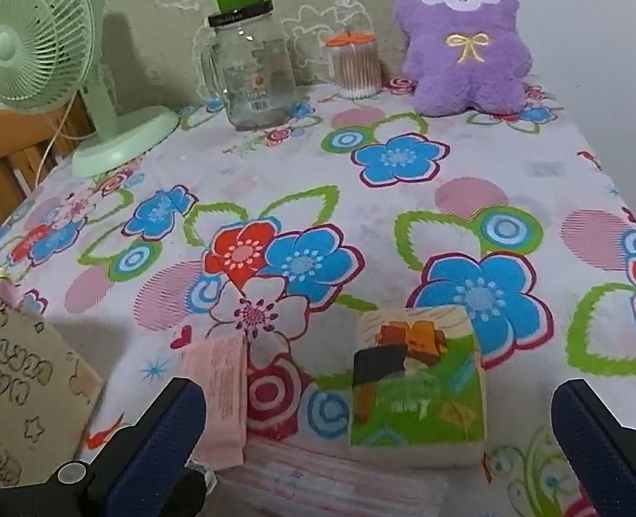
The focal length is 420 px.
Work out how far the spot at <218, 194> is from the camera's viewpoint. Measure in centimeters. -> 36.4 cm
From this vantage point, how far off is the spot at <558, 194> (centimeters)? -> 27.2 cm
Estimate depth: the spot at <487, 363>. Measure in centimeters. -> 18.8 cm
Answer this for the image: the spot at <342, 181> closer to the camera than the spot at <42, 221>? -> Yes
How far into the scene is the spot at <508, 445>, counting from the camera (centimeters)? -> 15.5 cm
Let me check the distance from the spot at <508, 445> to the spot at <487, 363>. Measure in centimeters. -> 4.5 cm
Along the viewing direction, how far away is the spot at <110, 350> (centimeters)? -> 25.0 cm
